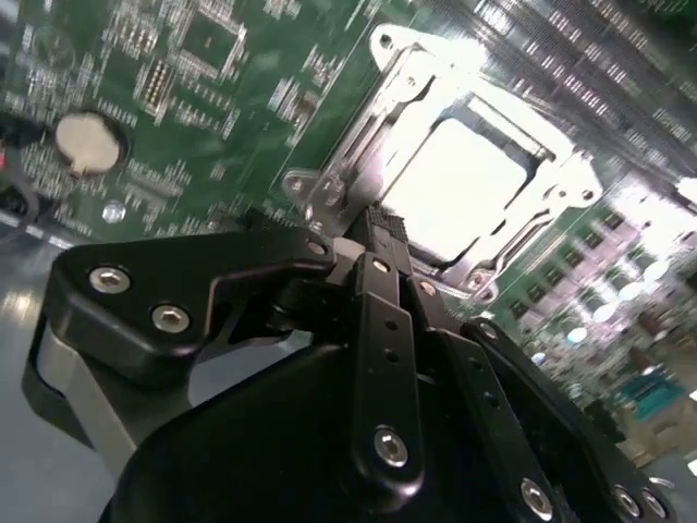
the cpu at (457,191) camera depth (cm): 15
estimated depth of the spot at pixel (187,169) (cm): 15
the coin battery at (89,142) depth (from camera) (cm): 14
measured depth of the spot at pixel (614,415) (cm): 22
distant one of the spot at pixel (632,435), the spot at pixel (573,498): spot at pixel (632,435)
